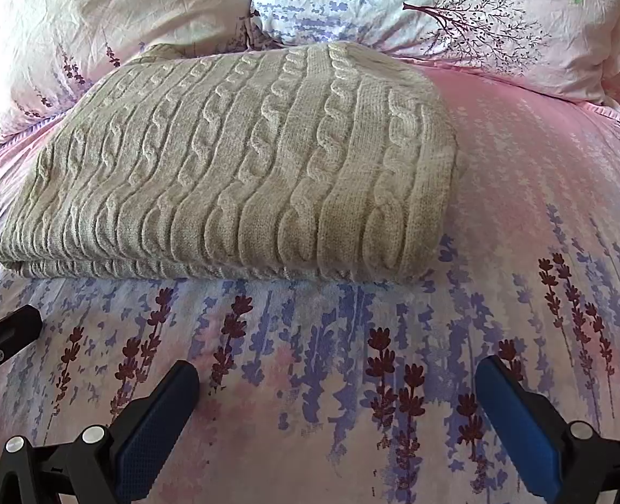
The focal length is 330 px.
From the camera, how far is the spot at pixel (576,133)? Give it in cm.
about 21.5 centimeters
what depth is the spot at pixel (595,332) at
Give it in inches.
about 4.2 inches
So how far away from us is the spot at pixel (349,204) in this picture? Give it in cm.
about 10.3 centimeters
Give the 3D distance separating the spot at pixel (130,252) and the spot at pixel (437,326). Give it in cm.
about 12.6 centimeters
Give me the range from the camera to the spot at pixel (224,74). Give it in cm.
about 16.8 centimeters
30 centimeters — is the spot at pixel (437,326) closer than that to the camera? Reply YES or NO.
YES
